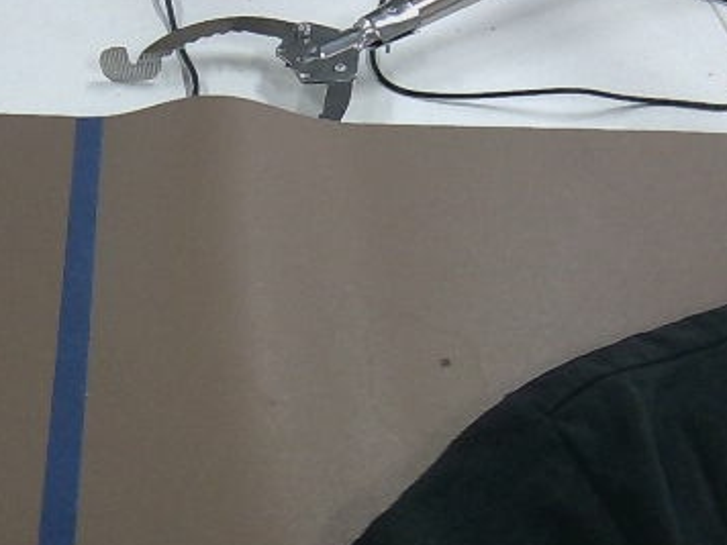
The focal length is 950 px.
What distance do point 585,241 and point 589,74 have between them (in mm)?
286

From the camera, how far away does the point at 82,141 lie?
13.95 inches

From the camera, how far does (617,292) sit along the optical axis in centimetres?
35.0

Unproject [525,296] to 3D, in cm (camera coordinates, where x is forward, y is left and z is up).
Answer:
(34.1, -5.7, -0.9)

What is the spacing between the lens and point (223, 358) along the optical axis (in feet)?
0.988

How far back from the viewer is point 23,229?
323mm

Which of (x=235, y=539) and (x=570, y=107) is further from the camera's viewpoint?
(x=570, y=107)

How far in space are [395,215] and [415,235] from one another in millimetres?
12

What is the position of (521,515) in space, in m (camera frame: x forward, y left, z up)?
(0.278, -0.046, -0.071)

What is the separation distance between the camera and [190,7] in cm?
60.0

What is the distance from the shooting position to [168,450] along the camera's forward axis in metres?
0.277

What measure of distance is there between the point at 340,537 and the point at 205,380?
65mm

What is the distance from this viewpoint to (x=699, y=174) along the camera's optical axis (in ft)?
1.311

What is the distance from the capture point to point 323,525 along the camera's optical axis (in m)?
0.271

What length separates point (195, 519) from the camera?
26.4 cm

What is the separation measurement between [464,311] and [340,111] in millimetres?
218

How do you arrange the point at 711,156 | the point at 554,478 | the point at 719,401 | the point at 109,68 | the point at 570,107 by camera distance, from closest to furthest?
the point at 554,478
the point at 719,401
the point at 711,156
the point at 109,68
the point at 570,107

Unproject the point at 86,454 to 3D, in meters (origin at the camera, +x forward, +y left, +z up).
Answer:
(0.271, 0.081, -0.053)

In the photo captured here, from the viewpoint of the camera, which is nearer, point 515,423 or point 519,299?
point 515,423

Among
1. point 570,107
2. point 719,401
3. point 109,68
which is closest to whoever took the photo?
point 719,401

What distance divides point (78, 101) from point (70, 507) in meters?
0.321

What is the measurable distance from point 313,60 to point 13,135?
0.744 ft

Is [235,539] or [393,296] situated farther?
[393,296]
